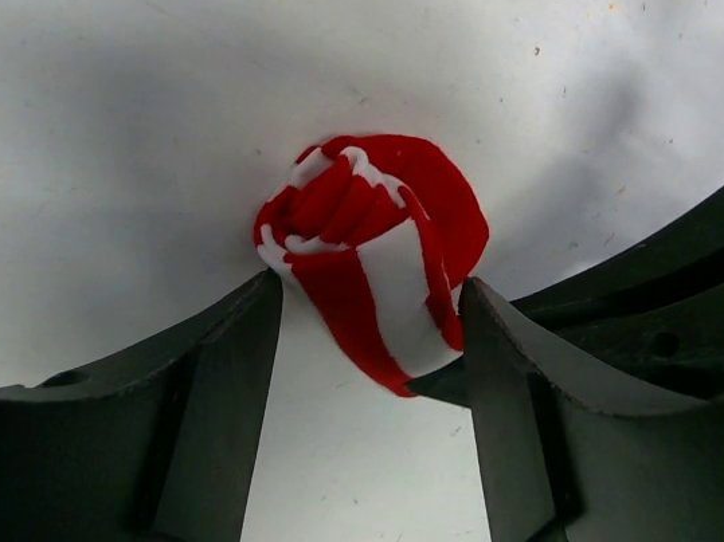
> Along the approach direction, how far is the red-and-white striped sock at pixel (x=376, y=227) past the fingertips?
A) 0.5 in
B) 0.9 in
A
